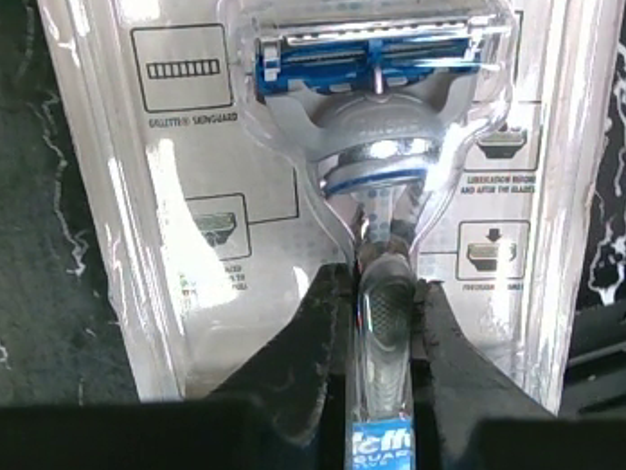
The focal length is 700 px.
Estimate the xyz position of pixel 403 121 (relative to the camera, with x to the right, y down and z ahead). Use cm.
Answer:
(1.7, -2.1, 12.8)

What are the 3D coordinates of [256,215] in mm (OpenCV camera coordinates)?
(-11, -4, 141)

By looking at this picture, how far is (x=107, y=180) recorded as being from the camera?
0.13m

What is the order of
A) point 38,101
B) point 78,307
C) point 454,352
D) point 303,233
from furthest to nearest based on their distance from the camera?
point 78,307
point 38,101
point 303,233
point 454,352

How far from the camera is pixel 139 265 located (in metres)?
0.14

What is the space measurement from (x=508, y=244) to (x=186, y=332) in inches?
2.87

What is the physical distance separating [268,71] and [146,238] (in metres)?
0.04

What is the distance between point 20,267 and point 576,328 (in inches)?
10.83

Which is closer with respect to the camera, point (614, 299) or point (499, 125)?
point (499, 125)

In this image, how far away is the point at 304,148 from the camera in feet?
0.43

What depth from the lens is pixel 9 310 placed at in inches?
10.77

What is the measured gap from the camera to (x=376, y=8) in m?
0.12

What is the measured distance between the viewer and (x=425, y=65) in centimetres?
12.7

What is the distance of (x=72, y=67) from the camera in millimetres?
122

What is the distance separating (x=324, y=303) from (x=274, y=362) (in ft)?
0.10

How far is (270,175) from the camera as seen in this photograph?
137mm

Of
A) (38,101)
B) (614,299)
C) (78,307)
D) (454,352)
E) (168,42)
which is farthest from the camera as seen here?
(614,299)

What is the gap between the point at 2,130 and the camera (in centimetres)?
25.1

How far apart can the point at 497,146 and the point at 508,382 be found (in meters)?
0.07

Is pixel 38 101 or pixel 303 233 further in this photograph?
pixel 38 101

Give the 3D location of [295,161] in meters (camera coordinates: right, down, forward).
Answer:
(-0.003, -0.014, 0.136)

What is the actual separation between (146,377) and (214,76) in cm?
7.0

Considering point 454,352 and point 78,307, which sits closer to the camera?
point 454,352
